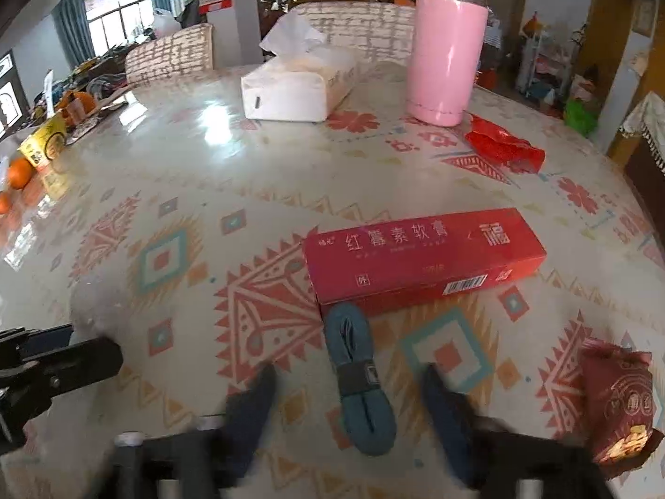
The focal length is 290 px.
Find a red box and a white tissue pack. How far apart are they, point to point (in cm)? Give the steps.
Red box: pixel (382, 267), depth ≈ 13.2 cm
White tissue pack: pixel (310, 77), depth ≈ 20.6 cm
Offset in the image plane ≈ 19.0 cm
Depth offset = 20.6 − 13.2 = 7.4 cm
Straight-line distance = √(offset in the image plane² + depth offset²) = √(19.0² + 7.4²) = 20.4 cm
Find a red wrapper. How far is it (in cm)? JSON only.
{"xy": [492, 140], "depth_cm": 21.6}
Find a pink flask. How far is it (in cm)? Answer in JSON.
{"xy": [450, 53], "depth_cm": 18.0}
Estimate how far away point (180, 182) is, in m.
0.209
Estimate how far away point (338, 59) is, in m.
0.232
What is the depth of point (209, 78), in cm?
38.8
